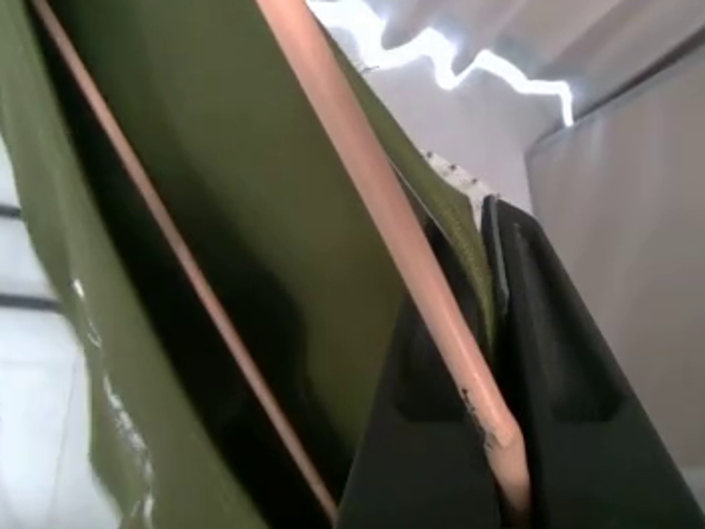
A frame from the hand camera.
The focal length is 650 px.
Give me the range from the camera to the spot at pixel (408,96).

Around 1.51 m.

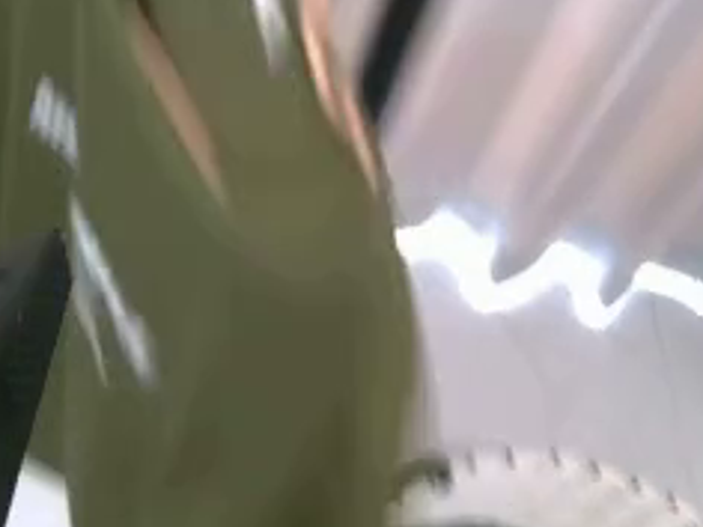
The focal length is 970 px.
Give me the range from the camera to the spot at pixel (662,337).

Around 1.61 m.

